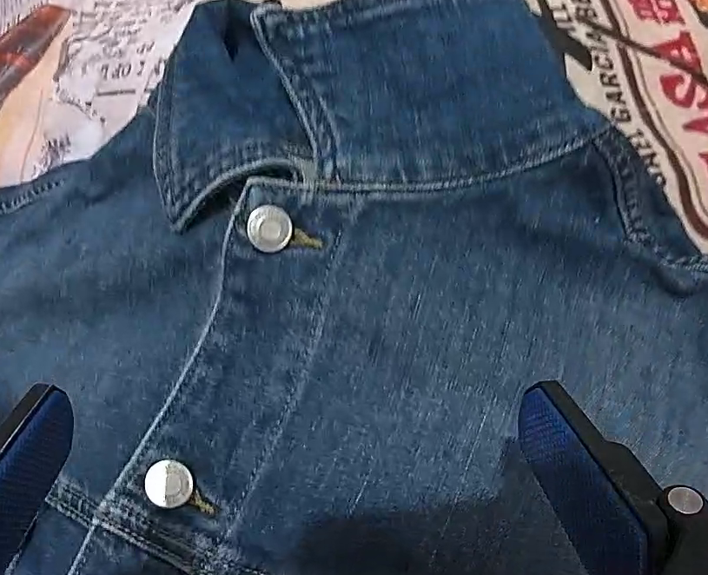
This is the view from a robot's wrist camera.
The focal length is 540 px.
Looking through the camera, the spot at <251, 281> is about 0.191 m away.
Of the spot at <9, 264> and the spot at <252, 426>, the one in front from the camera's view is the spot at <252, 426>.
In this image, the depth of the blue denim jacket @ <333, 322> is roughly 0.184 m.
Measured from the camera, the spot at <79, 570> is 0.143 m away.
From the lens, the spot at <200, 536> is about 0.152 m away.
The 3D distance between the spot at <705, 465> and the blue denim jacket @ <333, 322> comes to 0.146 m.
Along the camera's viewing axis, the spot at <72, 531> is 0.155 m out.
